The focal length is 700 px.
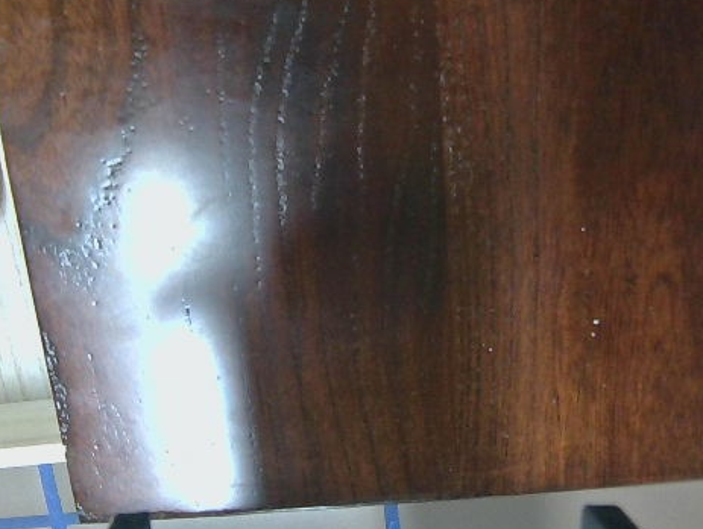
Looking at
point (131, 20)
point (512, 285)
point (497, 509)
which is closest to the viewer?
point (131, 20)

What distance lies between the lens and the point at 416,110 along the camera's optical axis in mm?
232

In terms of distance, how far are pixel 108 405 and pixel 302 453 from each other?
74 millimetres

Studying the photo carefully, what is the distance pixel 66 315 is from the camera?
244 millimetres

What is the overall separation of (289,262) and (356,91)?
0.201ft

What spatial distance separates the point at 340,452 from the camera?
26.0 cm

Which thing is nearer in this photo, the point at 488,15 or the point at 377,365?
the point at 488,15

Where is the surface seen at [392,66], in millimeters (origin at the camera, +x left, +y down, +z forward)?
(-13, -64, 229)

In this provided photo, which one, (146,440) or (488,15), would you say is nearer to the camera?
(488,15)

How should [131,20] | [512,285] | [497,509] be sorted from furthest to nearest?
[497,509] → [512,285] → [131,20]

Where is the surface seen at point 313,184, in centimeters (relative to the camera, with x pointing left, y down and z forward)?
(1.3, -2.7, 23.7)

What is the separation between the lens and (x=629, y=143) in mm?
237

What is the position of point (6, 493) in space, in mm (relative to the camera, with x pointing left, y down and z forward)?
(248, 165, 491)

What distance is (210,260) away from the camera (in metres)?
0.242

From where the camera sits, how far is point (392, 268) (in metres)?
0.244

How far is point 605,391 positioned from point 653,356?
0.068ft

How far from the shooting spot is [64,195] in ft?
0.769

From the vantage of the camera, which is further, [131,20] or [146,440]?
[146,440]

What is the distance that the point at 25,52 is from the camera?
0.223m

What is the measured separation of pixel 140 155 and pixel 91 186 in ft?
0.066

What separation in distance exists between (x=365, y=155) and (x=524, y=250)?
6.3 centimetres

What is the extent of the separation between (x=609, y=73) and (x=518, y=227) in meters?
0.056

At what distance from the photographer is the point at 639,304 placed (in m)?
0.250
